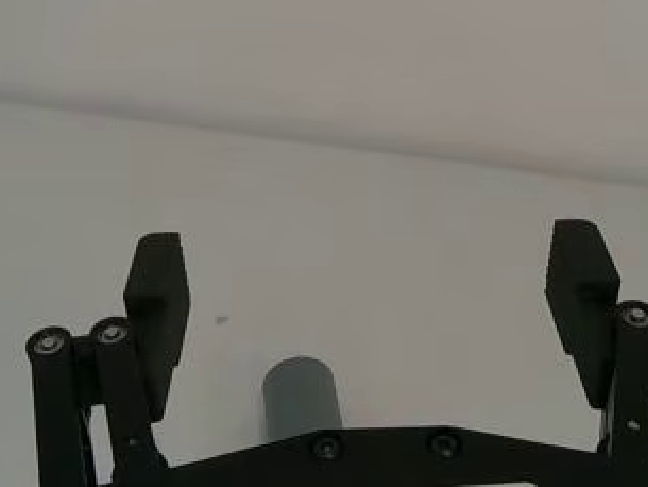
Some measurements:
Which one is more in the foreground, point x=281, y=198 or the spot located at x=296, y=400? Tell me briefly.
Going with the spot located at x=296, y=400.
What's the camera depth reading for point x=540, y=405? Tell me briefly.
33.1 cm, roughly.
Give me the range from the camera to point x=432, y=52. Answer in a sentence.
Its depth is about 43.2 cm.
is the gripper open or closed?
the gripper is open, with its two fingers spread apart.
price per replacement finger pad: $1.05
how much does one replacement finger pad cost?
$1.05
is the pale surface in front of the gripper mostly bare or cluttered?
it's mostly bare.
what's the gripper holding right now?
it isn't holding anything between its fingers.
